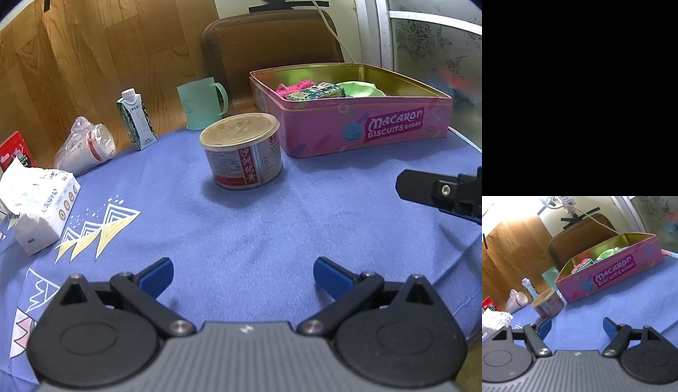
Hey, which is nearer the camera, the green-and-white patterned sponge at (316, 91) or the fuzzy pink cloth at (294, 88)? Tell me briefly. The green-and-white patterned sponge, I think.
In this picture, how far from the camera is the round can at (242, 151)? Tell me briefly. It's about 0.205 metres away.
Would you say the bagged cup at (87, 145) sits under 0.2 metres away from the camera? no
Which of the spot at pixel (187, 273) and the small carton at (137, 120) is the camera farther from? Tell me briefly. The small carton at (137, 120) is further away.
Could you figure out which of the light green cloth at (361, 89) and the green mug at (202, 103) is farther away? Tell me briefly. The green mug is deeper.
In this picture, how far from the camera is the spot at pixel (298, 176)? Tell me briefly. 0.232 metres or so.
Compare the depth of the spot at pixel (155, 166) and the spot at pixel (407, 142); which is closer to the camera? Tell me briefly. That would be the spot at pixel (407, 142).
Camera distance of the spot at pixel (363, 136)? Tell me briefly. It's about 0.240 metres away.
